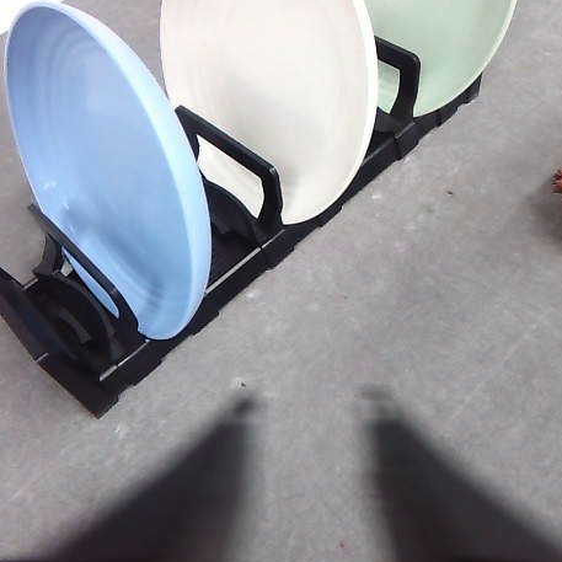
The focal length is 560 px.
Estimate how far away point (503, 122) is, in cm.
47.7
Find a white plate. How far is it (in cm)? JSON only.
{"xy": [272, 57], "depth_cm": 39.1}
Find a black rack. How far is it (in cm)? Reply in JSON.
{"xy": [94, 352], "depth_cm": 36.8}
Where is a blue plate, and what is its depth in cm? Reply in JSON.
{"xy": [105, 150], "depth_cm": 35.8}
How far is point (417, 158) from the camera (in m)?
0.46
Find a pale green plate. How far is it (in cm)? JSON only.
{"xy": [451, 21], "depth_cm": 42.9}
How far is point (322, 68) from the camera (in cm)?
36.4
